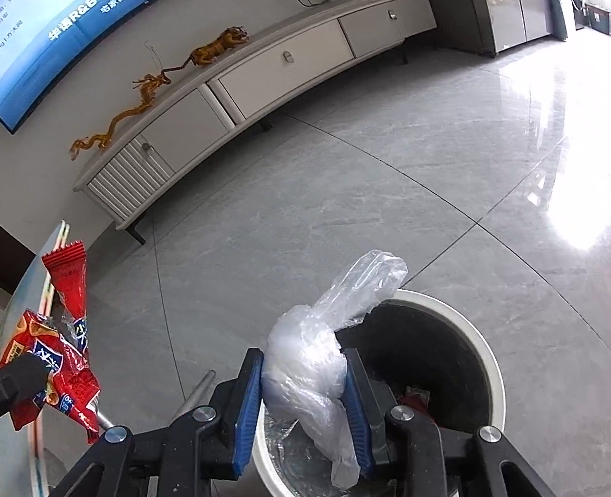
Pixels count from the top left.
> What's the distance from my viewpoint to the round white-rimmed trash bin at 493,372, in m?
0.208 m
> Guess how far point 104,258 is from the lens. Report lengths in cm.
127.5 cm
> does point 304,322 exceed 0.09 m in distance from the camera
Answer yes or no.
yes
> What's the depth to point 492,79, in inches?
36.3 in
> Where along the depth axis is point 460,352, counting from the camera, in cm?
25.5 cm
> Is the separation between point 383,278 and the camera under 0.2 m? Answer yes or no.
yes
